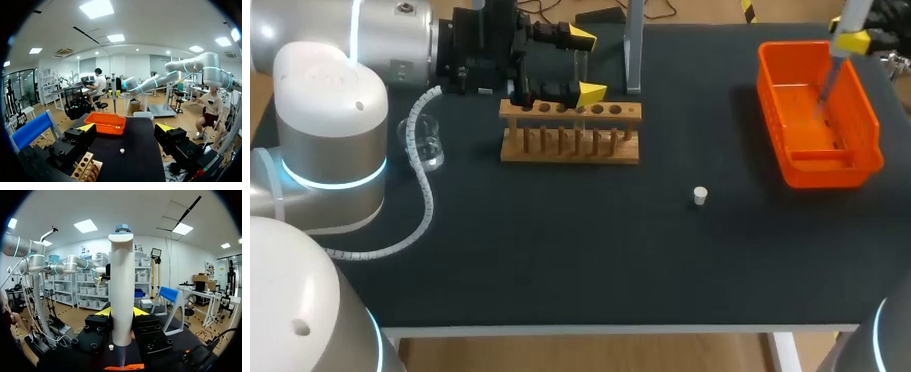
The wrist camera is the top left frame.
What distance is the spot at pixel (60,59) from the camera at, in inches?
around 144.2 in
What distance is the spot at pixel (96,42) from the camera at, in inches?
around 109.9 in
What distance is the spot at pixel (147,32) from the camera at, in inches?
around 80.2 in
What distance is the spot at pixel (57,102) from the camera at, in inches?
around 124.9 in
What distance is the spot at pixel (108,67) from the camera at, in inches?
around 208.8 in
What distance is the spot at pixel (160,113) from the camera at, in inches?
around 81.7 in
